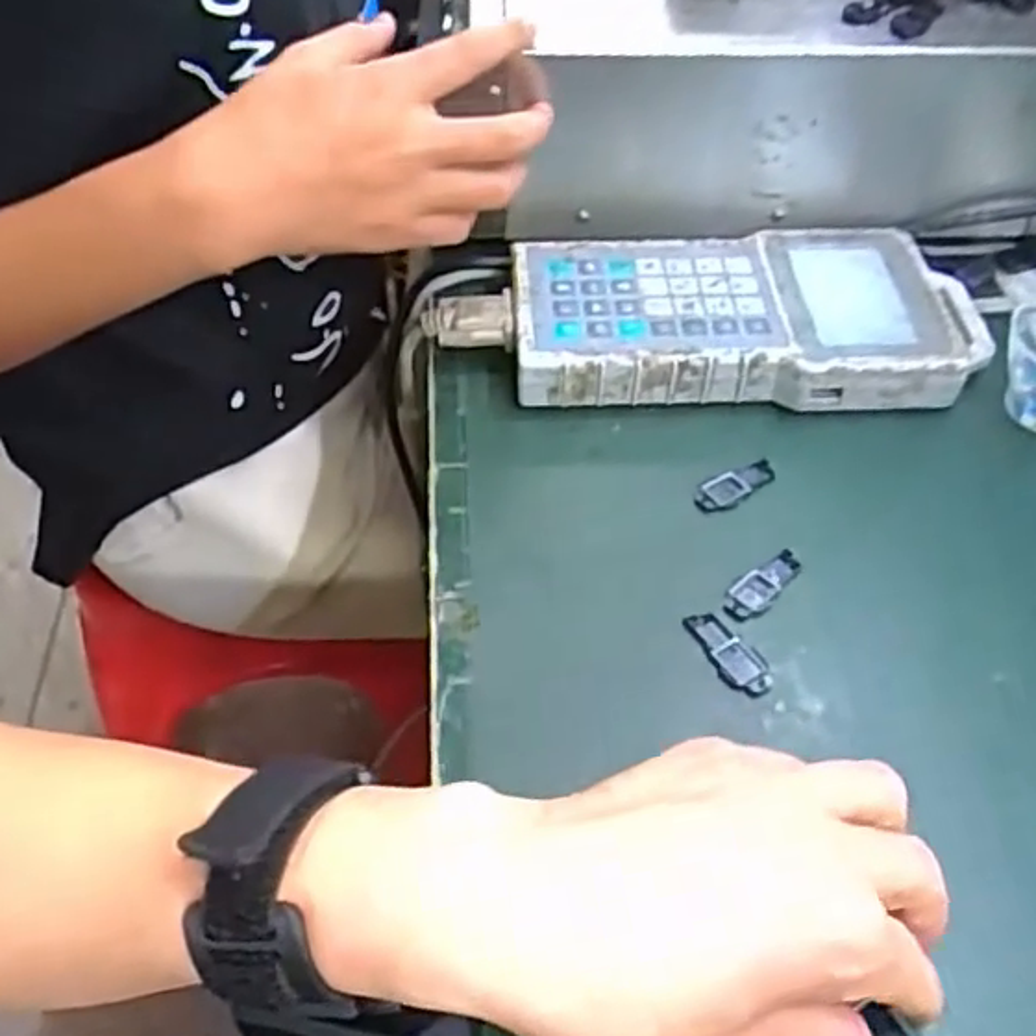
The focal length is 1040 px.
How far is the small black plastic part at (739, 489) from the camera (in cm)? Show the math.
Edge pixels: (694, 505), (774, 471)
Physical size: about 3.8 cm
Apparent size = sqrt((774 - 694)^2 + (505 - 471)^2) = 87 px
Distance = focal length * physical size / apparent size = 1040 * 3.8 / 87 = 45.4 cm
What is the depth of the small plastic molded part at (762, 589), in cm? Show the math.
Edge pixels: (725, 613), (799, 561)
Physical size: about 3.6 cm
Apparent size = sqrt((799 - 725)^2 + (613 - 561)^2) = 90 px
Distance = focal length * physical size / apparent size = 1040 * 3.6 / 90 = 41.6 cm
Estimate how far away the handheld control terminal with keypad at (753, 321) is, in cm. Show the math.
Edge pixels: (515, 318), (982, 318)
Physical size: about 22.8 cm
Apparent size = 982 - 515 = 467 px
Distance = focal length * physical size / apparent size = 1040 * 22.8 / 467 = 50.8 cm
